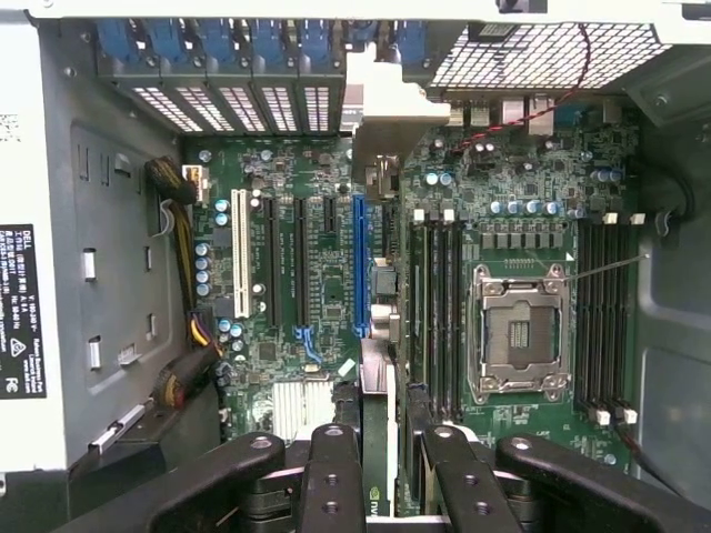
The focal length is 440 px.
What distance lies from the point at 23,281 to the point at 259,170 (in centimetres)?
17.0

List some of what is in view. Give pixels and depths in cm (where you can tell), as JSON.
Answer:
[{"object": "green motherboard", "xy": [522, 189], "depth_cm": 31.2}, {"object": "gpu", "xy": [379, 365]}, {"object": "empty CPU socket", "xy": [519, 332], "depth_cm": 31.6}]

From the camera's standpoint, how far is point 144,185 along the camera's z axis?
0.24 metres

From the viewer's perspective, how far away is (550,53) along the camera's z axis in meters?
0.22

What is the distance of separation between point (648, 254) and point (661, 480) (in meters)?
0.15

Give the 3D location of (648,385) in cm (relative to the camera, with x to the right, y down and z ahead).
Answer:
(21.4, 8.3, 31.5)

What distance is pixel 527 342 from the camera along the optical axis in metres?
0.32

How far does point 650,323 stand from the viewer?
1.029 feet

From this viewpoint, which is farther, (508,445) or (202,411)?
(202,411)

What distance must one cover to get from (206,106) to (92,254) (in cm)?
10.0

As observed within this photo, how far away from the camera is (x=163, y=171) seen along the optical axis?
0.759 feet

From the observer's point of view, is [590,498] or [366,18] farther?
[366,18]

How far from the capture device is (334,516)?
0.248 ft

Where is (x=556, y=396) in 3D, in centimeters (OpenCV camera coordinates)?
(15.0, 9.3, 32.3)

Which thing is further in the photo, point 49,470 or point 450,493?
point 49,470

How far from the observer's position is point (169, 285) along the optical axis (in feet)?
0.90

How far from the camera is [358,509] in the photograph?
0.08 meters

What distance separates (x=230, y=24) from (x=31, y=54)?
72 millimetres
